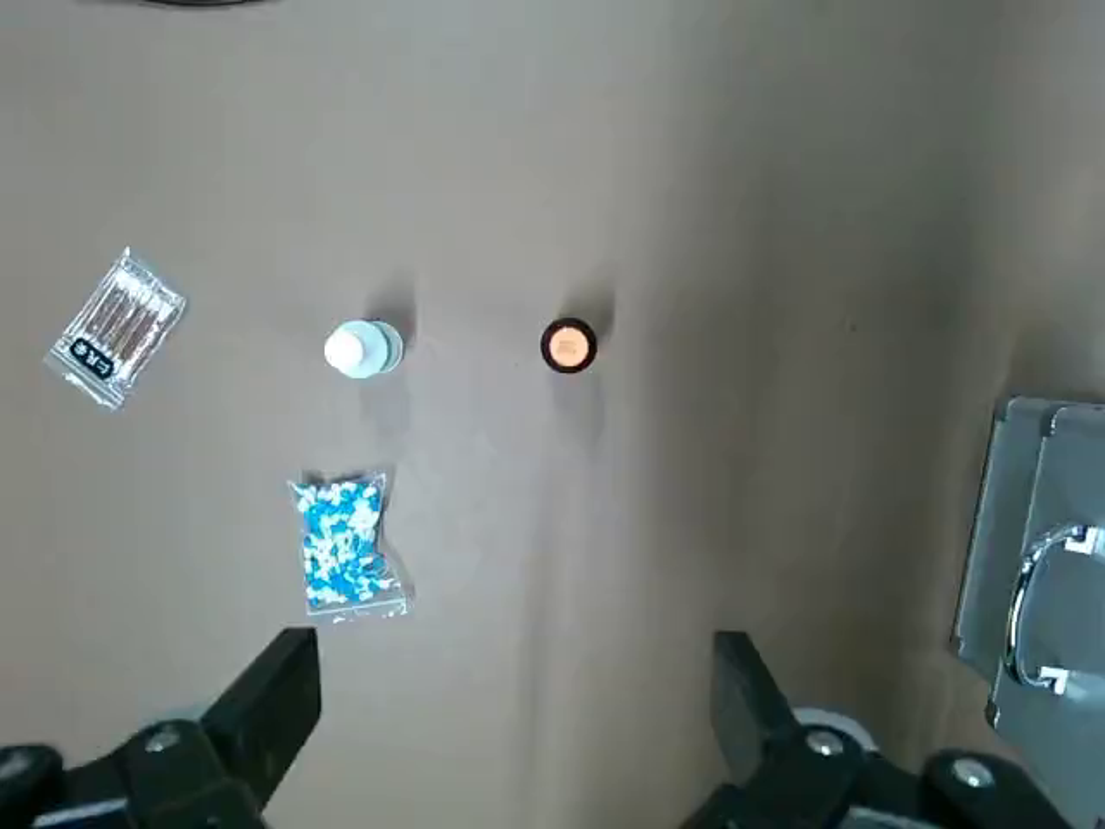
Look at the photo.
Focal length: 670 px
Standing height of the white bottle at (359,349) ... 4 in
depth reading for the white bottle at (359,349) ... 20 in
